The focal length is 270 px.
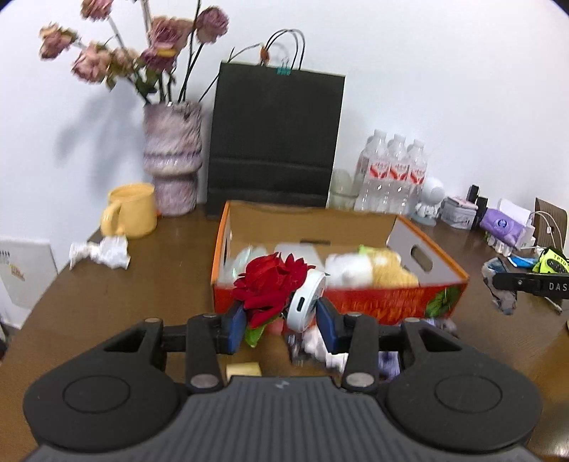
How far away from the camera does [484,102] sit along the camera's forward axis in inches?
23.02

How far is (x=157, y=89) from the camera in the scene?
0.41 m

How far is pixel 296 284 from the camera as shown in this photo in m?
0.13

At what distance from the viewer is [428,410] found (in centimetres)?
4.3

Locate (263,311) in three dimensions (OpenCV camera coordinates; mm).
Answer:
(-9, 36, 128)

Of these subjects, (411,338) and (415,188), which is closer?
(411,338)

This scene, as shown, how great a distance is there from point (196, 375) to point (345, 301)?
0.22 metres

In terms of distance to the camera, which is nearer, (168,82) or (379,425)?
(379,425)

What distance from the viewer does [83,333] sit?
227mm

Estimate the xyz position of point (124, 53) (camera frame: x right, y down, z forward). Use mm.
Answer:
(-301, -352, 345)

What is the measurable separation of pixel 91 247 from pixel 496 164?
116.0 centimetres

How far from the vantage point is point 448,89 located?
1.850ft

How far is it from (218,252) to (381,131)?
0.51 meters

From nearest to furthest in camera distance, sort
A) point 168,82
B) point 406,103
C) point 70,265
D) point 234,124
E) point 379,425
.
point 379,425
point 70,265
point 168,82
point 234,124
point 406,103

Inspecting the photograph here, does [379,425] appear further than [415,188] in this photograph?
No

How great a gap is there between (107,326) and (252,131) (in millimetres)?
412

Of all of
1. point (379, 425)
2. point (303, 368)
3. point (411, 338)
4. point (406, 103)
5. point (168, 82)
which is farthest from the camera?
point (406, 103)

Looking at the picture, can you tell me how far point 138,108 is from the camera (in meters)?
0.51

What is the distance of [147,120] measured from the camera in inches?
17.06

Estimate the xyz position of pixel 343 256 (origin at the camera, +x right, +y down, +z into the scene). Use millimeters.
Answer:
(83, 24, 355)

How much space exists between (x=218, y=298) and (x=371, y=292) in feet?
0.51

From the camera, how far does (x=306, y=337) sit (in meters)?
0.25

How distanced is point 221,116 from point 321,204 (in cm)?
27.3
